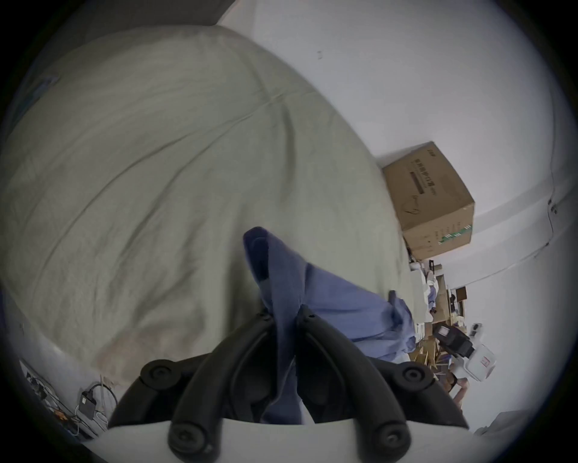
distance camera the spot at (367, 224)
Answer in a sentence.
Its depth is about 44.6 centimetres.

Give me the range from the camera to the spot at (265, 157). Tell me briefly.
Roughly 24.1 centimetres.

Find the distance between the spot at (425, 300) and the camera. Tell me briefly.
Maybe 63.9 centimetres.

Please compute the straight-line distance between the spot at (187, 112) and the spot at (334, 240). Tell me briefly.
Best guess: 30.7 centimetres.

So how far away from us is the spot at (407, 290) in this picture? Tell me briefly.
Around 61.3 centimetres.

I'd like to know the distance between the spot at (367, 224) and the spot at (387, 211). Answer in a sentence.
I'd say 38.3 centimetres.

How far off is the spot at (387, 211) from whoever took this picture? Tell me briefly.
Roughly 72.6 centimetres.

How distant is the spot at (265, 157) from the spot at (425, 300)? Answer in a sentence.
I'd say 93.9 centimetres.

